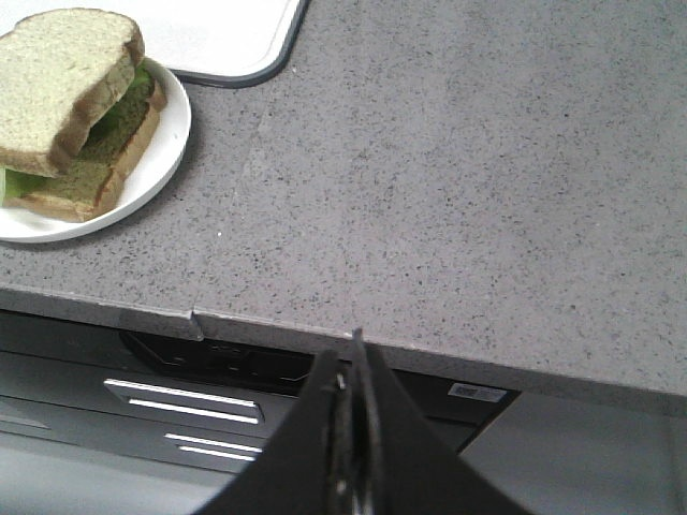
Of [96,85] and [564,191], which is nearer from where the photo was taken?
[96,85]

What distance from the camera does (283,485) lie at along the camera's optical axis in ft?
0.219

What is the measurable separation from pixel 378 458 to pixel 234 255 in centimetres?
28.1

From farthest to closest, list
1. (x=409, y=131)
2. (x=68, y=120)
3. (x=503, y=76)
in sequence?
(x=503, y=76)
(x=409, y=131)
(x=68, y=120)

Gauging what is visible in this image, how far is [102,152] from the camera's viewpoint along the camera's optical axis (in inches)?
14.14

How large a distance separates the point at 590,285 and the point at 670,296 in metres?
0.048

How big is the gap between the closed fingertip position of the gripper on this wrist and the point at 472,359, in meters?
0.207

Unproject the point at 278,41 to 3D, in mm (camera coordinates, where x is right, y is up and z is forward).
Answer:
(-52, 173, 450)

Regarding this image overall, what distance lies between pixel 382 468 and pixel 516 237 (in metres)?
0.308

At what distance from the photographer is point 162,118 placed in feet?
1.322

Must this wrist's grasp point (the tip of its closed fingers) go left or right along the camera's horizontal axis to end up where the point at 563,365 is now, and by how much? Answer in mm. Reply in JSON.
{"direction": "right", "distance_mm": 125}

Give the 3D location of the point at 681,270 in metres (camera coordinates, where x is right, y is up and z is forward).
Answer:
(0.219, -0.017, 0.342)

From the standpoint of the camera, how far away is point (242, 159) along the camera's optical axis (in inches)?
15.27

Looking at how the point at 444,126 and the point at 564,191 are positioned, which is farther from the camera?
the point at 444,126

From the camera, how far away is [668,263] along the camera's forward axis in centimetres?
34.5

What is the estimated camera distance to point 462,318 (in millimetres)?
321

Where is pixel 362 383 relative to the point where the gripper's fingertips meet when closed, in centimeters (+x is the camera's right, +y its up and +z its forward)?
(0.1, 0.7, -2.1)

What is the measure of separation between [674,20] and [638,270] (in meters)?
0.293

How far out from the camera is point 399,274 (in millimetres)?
337

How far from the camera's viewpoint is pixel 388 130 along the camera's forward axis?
1.335 ft

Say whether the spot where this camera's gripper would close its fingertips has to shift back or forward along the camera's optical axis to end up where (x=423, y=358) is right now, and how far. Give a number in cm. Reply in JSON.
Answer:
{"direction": "forward", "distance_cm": 19.8}

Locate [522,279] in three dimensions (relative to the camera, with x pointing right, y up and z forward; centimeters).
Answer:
(11.6, -2.2, 33.7)

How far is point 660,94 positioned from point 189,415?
0.588m

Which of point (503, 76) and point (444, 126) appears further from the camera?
point (503, 76)

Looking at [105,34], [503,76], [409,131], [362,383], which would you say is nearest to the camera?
[362,383]

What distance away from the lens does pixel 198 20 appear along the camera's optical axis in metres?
0.467

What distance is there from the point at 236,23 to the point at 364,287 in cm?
27.9
